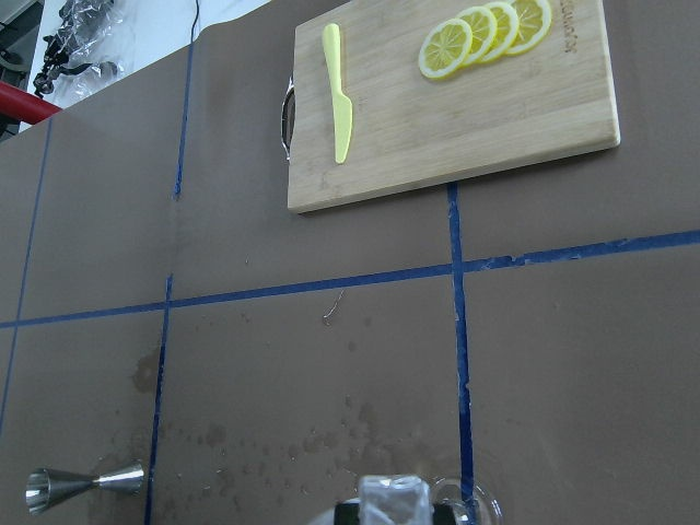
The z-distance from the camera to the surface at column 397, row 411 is 0.457 m.
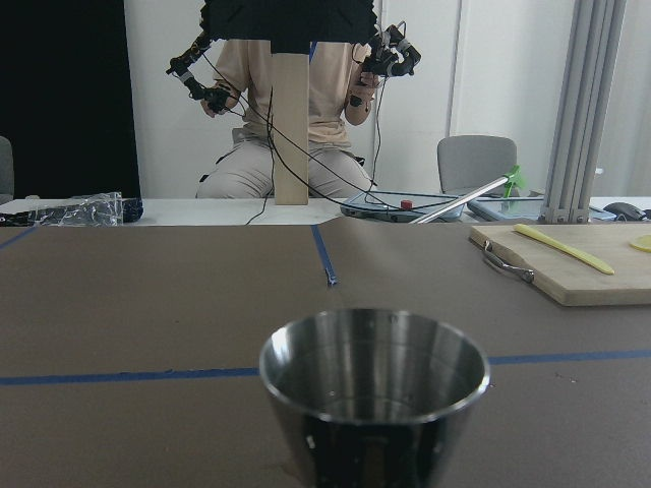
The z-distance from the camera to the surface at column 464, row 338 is 0.242 m.
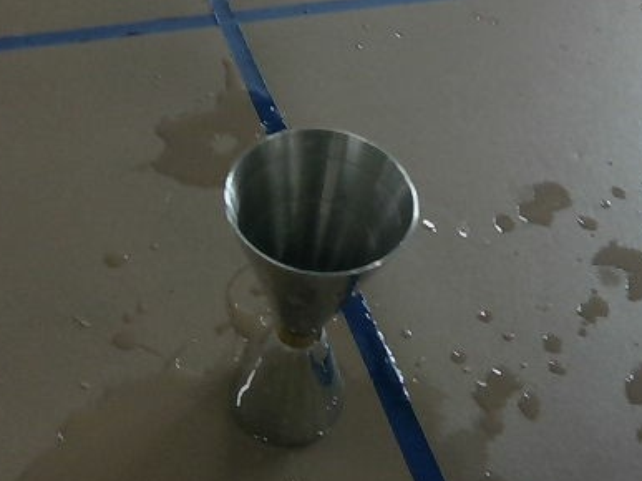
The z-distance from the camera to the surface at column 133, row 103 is 0.363 m.
